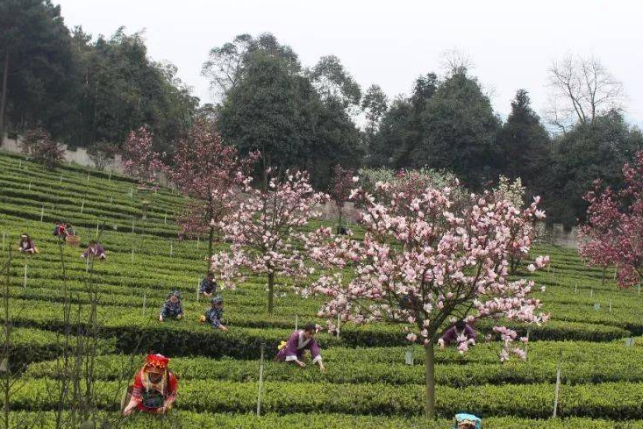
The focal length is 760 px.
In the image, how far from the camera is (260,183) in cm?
5536

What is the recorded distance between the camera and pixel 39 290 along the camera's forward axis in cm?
1990

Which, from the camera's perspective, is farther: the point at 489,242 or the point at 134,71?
the point at 134,71

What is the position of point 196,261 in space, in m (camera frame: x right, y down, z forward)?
(-5.03, 1.90, 30.62)

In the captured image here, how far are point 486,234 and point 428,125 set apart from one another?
48.4 metres

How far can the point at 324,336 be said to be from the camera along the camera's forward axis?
18.2 m

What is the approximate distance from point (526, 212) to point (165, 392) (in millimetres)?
6245

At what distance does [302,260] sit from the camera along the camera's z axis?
67.5 ft

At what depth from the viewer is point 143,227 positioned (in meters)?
37.4

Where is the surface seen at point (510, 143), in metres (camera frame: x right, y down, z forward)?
(15.27, -5.73, 61.25)

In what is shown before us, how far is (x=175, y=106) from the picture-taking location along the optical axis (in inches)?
2572

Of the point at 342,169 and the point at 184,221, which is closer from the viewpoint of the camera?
the point at 184,221

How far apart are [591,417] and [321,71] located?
204 feet

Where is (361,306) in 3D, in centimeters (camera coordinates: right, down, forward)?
(65, 148, 1227)

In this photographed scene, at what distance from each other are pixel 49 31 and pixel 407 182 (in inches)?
1292

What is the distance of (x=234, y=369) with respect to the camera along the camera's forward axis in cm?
1421

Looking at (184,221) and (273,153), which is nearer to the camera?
(184,221)

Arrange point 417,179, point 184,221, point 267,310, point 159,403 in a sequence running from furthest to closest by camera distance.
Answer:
point 417,179
point 184,221
point 267,310
point 159,403

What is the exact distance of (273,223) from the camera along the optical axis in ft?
70.1

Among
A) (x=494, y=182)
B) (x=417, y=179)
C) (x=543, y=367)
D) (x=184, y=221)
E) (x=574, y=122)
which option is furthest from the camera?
(x=574, y=122)

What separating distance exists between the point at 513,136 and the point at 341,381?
166 feet

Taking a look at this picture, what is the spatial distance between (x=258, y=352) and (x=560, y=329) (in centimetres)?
955

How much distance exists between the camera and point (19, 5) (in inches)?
2217
